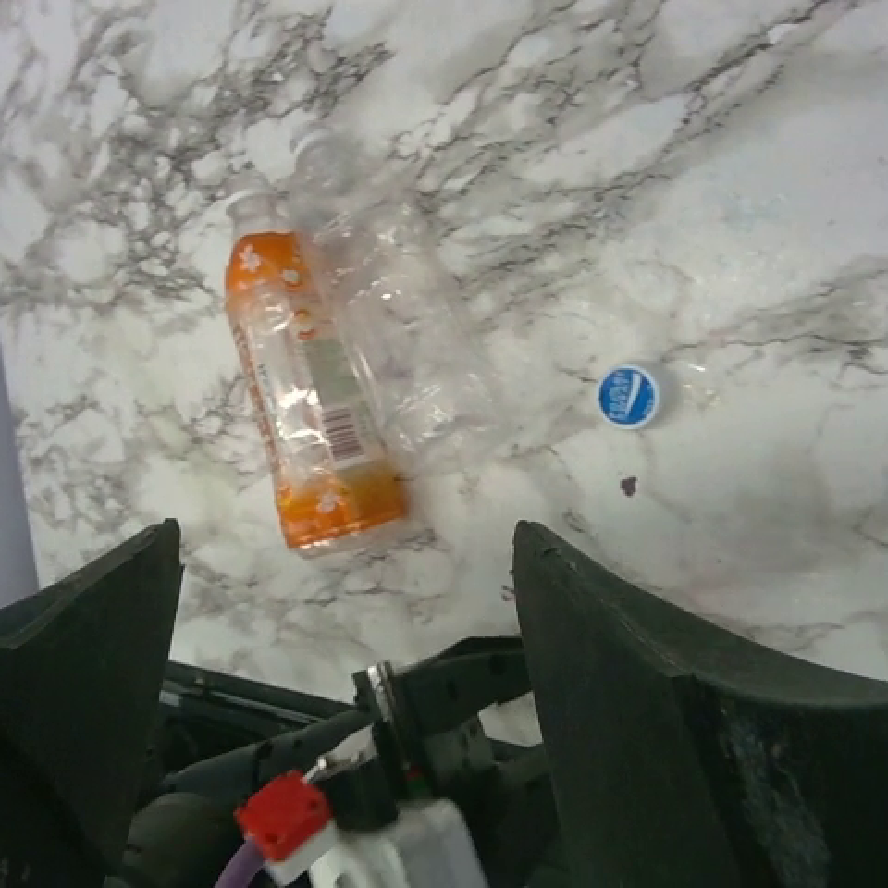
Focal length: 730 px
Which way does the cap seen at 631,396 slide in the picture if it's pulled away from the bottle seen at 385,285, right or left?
right

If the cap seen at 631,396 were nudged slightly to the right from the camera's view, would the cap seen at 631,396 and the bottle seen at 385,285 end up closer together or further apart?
further apart

